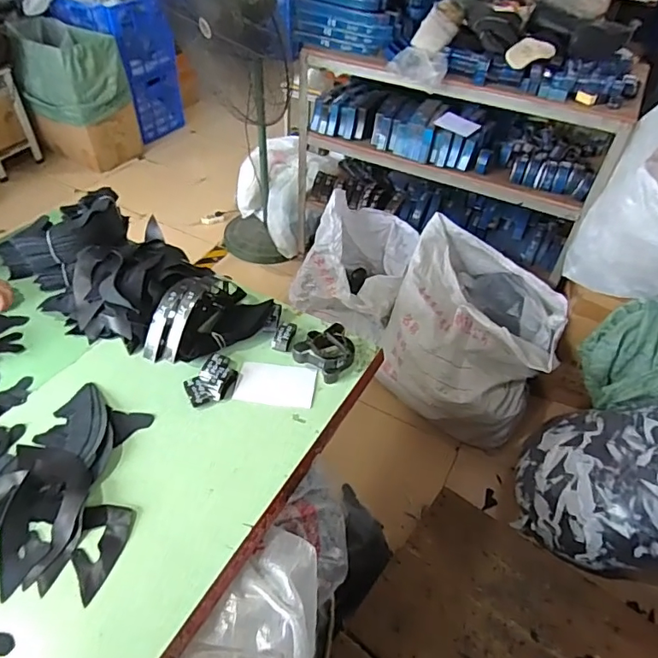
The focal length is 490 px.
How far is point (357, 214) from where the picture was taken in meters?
1.824

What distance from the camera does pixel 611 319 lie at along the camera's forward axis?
1470 millimetres

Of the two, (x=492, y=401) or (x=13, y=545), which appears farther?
(x=492, y=401)

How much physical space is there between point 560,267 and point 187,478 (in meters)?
1.338

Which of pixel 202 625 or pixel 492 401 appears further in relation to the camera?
pixel 492 401

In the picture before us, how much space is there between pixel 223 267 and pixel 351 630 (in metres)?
1.655

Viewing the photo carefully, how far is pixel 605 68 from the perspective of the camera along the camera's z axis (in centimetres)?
140.9

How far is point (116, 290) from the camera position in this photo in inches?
40.45

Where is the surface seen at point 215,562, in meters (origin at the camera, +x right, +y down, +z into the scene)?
(-0.171, 0.352, 0.737)

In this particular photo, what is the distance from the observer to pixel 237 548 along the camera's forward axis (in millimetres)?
757

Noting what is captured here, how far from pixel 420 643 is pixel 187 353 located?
908 millimetres

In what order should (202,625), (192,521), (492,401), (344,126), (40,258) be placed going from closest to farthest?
(202,625) → (192,521) → (40,258) → (492,401) → (344,126)

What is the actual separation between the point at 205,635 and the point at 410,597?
732 millimetres

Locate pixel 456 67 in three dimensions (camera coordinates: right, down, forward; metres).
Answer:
(0.377, -0.773, 1.443)

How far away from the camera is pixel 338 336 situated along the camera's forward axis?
1018mm

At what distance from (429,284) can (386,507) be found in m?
0.752

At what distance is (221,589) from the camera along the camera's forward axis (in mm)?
736

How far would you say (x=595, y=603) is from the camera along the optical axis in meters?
1.283

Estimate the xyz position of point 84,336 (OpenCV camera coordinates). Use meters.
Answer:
(-0.529, 0.016, 1.056)

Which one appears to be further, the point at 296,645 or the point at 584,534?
the point at 584,534

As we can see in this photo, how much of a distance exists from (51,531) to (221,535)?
10.31 inches

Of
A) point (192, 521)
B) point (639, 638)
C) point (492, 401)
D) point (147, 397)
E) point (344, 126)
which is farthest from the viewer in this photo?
point (344, 126)

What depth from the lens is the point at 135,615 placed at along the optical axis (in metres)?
0.678
